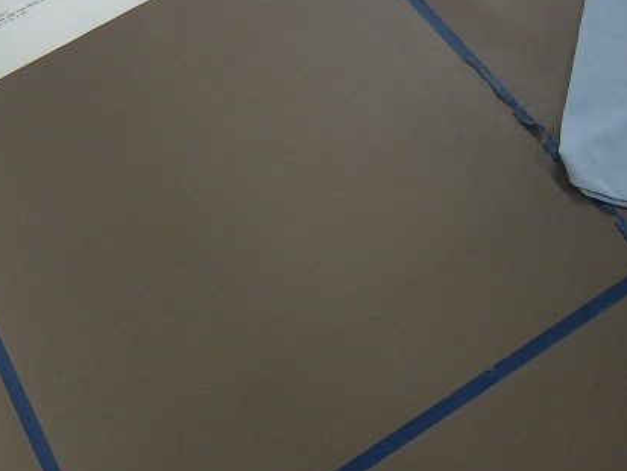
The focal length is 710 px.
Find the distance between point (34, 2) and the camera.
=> Approx. 73.1 centimetres.
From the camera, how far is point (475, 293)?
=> Approx. 47.3 centimetres.
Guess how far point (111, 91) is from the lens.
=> Approx. 55.4 centimetres.
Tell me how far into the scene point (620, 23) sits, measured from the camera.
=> Approx. 55.0 centimetres.
